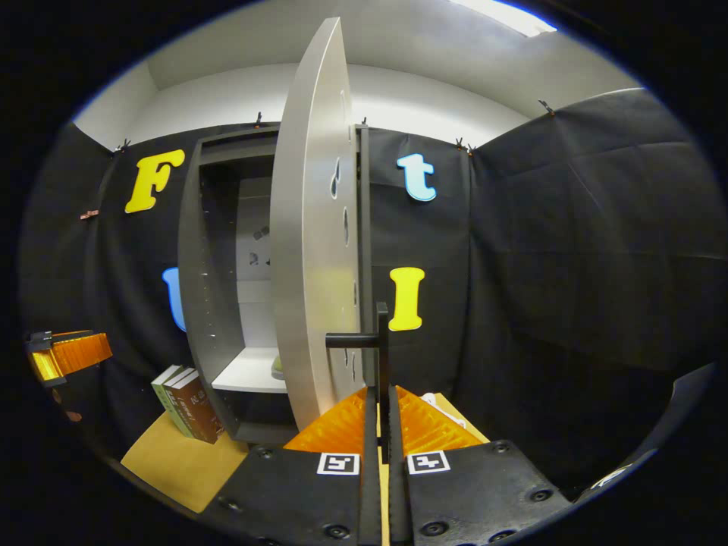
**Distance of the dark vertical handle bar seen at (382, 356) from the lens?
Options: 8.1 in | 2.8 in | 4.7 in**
4.7 in

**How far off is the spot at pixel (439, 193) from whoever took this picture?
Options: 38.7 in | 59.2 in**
38.7 in

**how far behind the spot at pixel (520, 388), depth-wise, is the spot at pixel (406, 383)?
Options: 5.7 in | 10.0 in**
10.0 in

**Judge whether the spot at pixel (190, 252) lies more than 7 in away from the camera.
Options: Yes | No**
Yes

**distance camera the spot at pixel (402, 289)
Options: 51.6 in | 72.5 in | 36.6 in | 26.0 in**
36.6 in

